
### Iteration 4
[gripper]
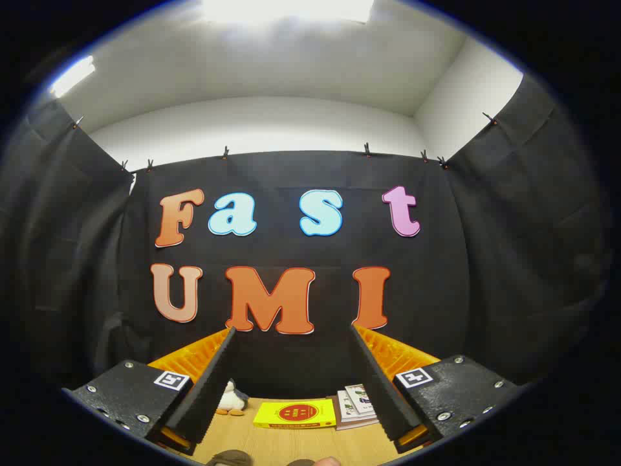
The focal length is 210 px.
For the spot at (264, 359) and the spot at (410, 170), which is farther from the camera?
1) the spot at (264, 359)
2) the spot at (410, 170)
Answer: 2

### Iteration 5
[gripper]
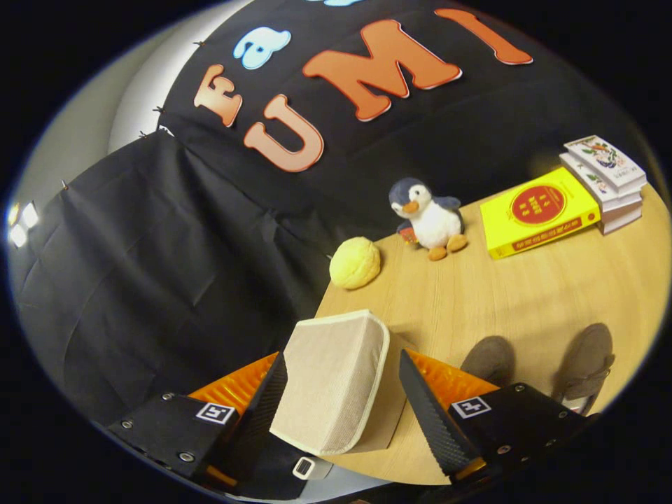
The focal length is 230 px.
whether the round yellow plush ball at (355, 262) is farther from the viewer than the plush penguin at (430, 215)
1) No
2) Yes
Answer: 2
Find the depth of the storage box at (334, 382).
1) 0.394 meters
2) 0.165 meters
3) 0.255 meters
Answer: 3
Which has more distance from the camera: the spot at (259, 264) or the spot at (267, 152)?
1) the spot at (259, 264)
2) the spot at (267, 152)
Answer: 1
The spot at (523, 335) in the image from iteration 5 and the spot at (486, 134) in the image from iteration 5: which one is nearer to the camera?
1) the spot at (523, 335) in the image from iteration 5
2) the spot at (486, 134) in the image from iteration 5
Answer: 1

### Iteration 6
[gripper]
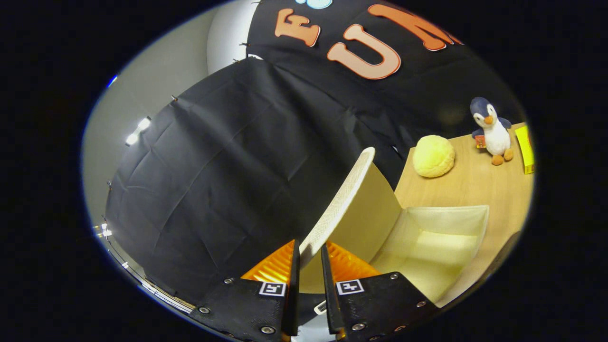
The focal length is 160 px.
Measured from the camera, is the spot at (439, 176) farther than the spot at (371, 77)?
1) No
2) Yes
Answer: 1
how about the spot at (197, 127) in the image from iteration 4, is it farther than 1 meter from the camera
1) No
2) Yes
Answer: 2

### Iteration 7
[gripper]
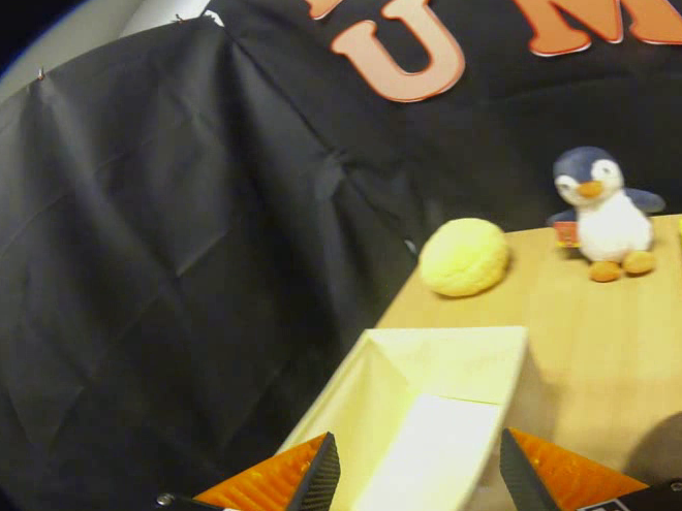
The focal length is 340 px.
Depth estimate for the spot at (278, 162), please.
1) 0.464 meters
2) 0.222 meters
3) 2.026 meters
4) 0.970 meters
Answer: 4
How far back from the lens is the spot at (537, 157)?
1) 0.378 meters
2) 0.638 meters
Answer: 2
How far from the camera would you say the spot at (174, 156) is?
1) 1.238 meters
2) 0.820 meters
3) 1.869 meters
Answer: 2

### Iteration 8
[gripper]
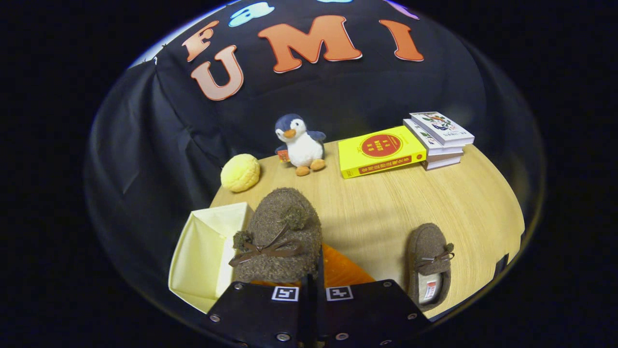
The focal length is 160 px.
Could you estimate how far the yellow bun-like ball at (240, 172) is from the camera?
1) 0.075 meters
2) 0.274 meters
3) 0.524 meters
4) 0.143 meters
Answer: 3
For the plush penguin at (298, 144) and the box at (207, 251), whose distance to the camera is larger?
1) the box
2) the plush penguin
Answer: 2

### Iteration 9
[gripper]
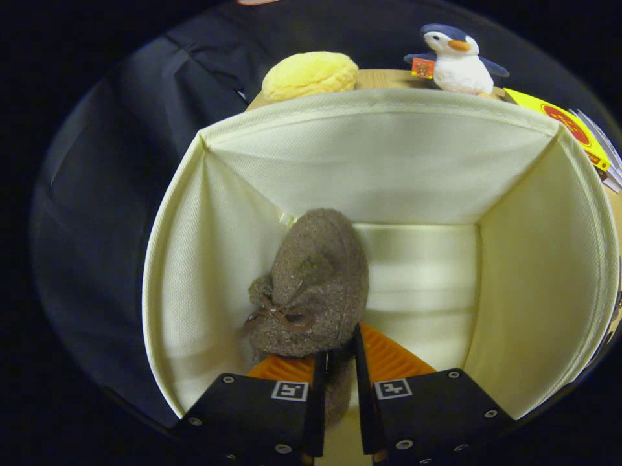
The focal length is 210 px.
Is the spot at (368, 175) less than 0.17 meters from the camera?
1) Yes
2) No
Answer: 1
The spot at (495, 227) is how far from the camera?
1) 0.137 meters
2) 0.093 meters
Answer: 1
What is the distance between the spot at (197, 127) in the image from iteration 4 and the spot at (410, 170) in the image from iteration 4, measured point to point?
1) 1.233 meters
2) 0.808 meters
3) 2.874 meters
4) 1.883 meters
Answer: 4
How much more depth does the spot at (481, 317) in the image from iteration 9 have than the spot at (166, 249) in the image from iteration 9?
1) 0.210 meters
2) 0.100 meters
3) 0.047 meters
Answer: 3
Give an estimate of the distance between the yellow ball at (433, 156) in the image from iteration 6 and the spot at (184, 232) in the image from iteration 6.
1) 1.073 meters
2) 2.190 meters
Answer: 1
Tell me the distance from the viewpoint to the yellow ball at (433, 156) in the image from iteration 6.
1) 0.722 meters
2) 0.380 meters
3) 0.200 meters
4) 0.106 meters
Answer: 2
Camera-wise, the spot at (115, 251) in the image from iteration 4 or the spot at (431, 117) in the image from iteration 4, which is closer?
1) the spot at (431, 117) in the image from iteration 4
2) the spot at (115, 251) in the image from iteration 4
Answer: 2
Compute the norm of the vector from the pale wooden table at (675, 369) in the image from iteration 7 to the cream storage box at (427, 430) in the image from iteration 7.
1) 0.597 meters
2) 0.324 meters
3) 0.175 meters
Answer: 2
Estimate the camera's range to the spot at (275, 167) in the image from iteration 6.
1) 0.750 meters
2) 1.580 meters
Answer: 1
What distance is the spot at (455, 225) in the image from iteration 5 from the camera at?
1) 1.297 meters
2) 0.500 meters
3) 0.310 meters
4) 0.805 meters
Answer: 2
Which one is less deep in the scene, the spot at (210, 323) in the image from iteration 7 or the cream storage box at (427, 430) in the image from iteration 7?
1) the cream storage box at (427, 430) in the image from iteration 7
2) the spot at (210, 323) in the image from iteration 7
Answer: 1
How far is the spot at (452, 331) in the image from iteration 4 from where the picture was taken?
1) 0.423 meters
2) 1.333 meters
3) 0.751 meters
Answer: 3
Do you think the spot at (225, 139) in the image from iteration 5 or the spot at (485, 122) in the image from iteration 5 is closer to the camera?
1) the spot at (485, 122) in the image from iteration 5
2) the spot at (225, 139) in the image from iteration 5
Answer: 1
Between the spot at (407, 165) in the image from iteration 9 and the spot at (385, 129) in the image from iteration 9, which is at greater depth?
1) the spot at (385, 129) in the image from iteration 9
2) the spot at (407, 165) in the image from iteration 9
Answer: 2
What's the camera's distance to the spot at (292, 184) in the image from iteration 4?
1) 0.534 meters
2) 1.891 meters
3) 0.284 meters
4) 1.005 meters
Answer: 4
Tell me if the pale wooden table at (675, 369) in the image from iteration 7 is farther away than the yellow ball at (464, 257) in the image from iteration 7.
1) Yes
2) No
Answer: 2
